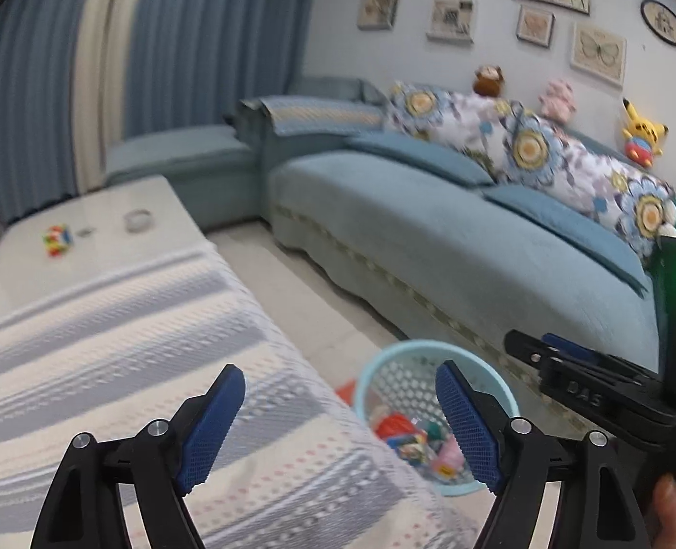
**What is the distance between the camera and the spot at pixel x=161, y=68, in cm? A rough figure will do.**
142 centimetres

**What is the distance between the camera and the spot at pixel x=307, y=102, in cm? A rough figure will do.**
116 centimetres

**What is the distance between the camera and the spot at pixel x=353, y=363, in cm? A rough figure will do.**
85 centimetres

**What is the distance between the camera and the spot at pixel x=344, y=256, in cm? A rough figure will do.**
101 centimetres

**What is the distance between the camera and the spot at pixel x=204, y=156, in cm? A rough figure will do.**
112 centimetres

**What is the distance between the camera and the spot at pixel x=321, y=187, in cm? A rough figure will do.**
100 centimetres

